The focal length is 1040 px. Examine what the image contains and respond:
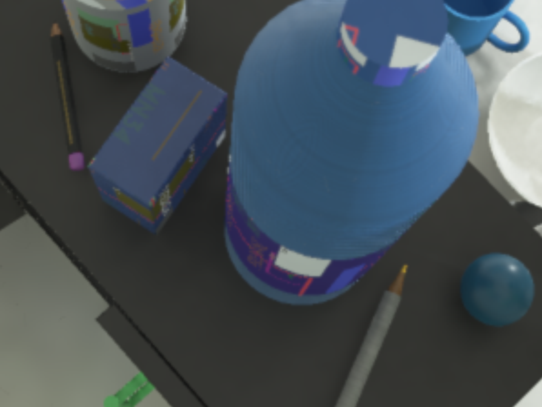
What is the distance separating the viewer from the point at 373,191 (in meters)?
0.35

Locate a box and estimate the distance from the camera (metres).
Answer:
(160, 146), 0.520 metres

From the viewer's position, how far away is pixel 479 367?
586 mm

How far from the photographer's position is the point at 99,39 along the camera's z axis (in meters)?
0.56

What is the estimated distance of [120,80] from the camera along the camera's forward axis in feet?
2.00

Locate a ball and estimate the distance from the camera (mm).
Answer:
(497, 289), 556 mm

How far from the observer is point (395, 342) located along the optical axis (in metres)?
0.59

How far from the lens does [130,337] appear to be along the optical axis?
57.8 centimetres

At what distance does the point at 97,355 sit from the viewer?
1004 mm

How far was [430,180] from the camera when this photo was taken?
355 millimetres
